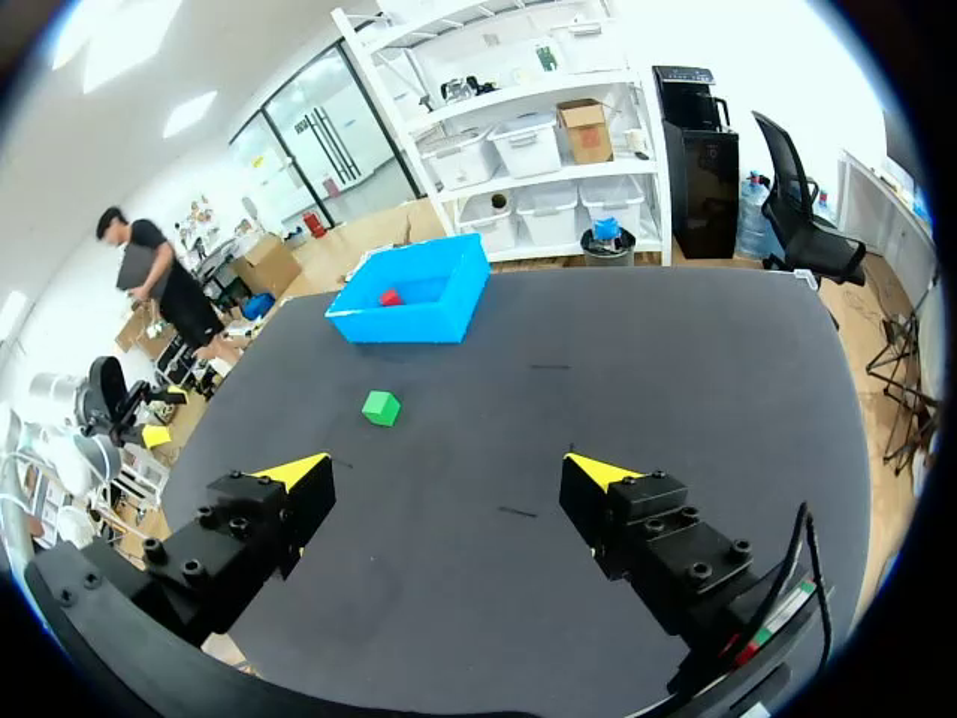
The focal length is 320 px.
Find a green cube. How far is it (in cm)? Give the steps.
Pixel: (382, 404)
Edges: (363, 404), (399, 413)
Size in the image = sqrt((399 - 363)^2 + (413 - 404)^2) = 37 px
Physical size ≈ 4.5 cm
Distance = focal length * physical size / size in the image = 320 * 4.5 / 37 = 38.9 cm
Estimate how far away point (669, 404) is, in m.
0.251
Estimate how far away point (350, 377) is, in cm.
45.6
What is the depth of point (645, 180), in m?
1.253
